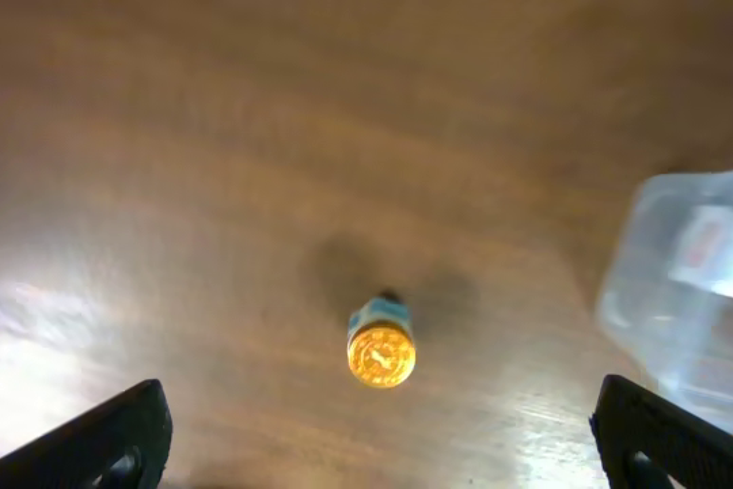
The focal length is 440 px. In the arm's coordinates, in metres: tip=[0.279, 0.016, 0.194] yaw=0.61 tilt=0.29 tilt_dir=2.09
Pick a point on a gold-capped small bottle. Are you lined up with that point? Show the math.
Gold-capped small bottle: pixel (380, 351)
Where the gripper would land: (378, 246)
Gap right in the picture ≈ 0.001 m
Gap up in the picture ≈ -0.051 m
Picture right, in the arm's axes = (cos(yaw), sin(yaw)) = (cos(0.61), sin(0.61)) = (0.820, 0.573)
Picture up, in the arm's axes = (-sin(yaw), cos(yaw)) = (-0.573, 0.820)
Move = gap right · picture right + gap up · picture up = 0.001 · (0.820, 0.573) + (-0.051) · (-0.573, 0.820) = (0.030, -0.041) m
Goal = tip + move = (0.279, 0.016) + (0.030, -0.041) = (0.309, -0.025) m
Distance to move = √(0.030² + (-0.041)²) = 0.051 m
Lined up (within 0.02 m)? 0.051 ≥ 0.02, so no
